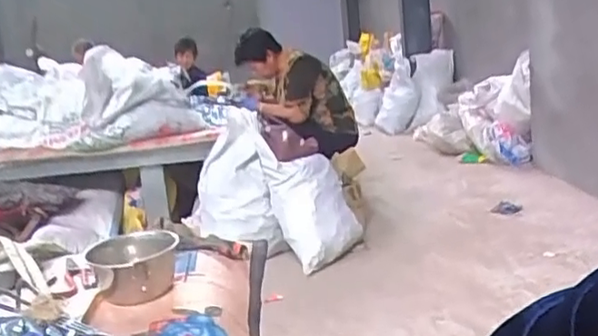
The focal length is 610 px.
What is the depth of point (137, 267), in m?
0.788
